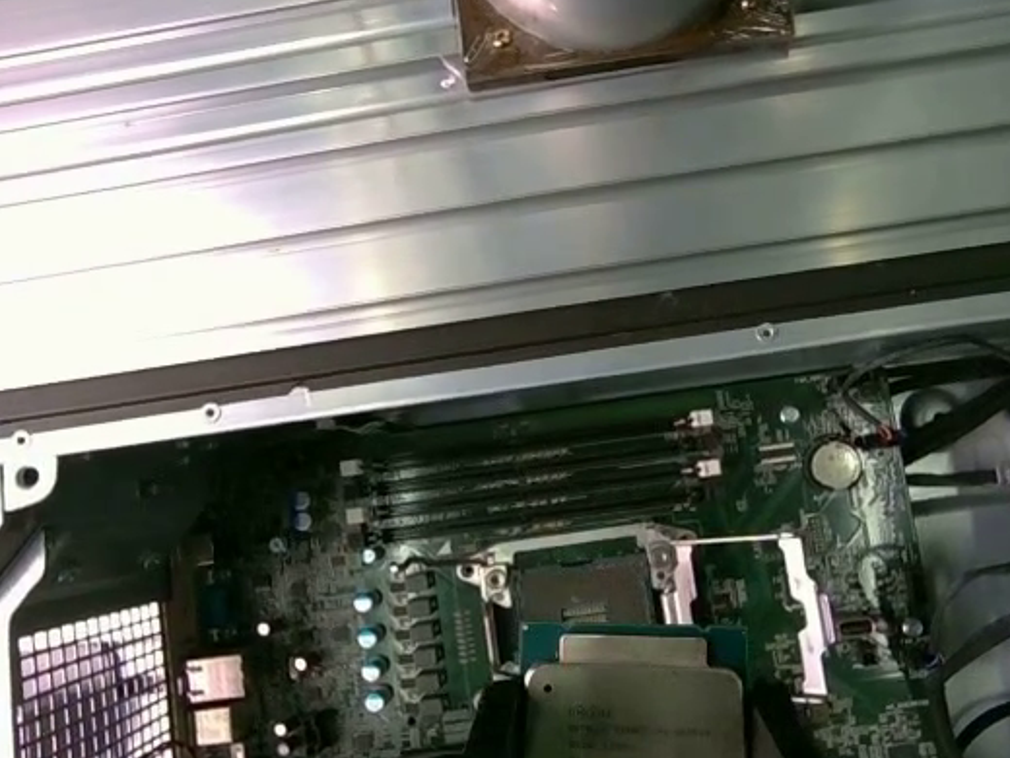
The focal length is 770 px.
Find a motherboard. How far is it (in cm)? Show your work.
Position in the image: (375, 580)
Endpoints: (197, 569), (923, 594)
Apparent span = √((923 - 197)² + (594 - 569)²) = 726 px
Physical span ≈ 30.7 cm
Distance from the camera = focal length · physical span / apparent span = 770 · 30.7 / 726 = 32.6 cm
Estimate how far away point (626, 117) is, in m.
0.370
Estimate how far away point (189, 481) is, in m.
0.284
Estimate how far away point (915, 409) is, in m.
0.344
